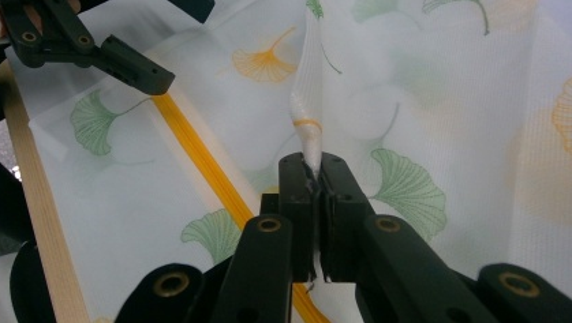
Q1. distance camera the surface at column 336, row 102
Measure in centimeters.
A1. 19cm

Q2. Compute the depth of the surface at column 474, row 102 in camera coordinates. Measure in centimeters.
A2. 18cm

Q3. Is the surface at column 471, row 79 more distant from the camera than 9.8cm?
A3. yes

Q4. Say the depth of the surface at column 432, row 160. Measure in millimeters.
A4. 168mm

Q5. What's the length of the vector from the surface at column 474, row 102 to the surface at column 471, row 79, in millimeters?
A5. 19mm

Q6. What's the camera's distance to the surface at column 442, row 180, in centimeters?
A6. 16cm

